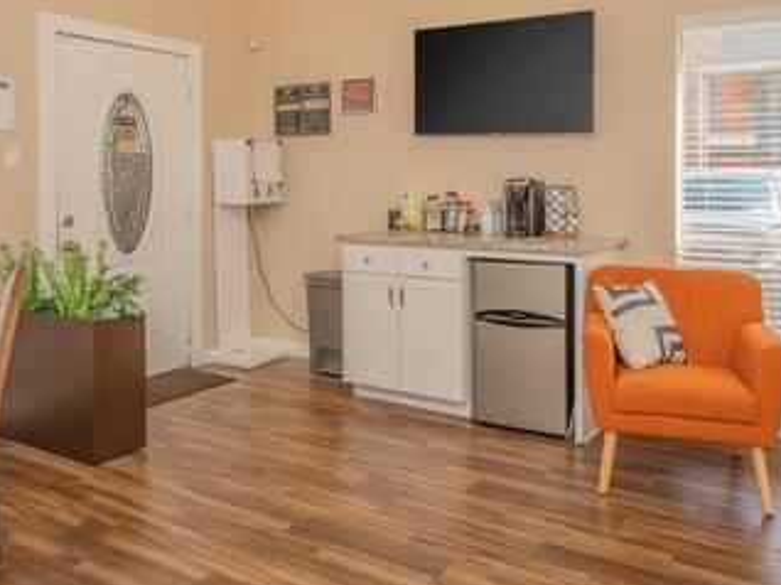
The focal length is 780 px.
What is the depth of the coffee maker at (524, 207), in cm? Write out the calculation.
Edge pixels: (524, 177), (524, 237)
True size ~ 34.4 cm
Size in pixels = 237 - 177 = 60 px
Depth = focal length * true size / size in pixels = 780 * 34.4 / 60 = 447.2 cm
